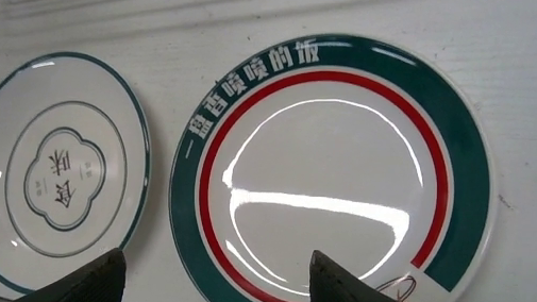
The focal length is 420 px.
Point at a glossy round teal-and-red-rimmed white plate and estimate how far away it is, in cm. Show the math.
Position in the image: (335, 146)
Endpoints: (172, 232), (485, 144)
Apparent size = √((485 - 172)² + (232 - 144)²) = 325 px
Real size ≈ 19.8 cm
Distance = focal length · real size / apparent size = 420 · 19.8 / 325 = 25.6 cm
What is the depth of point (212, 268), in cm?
28.2
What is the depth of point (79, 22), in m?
0.364
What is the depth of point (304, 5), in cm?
28.9
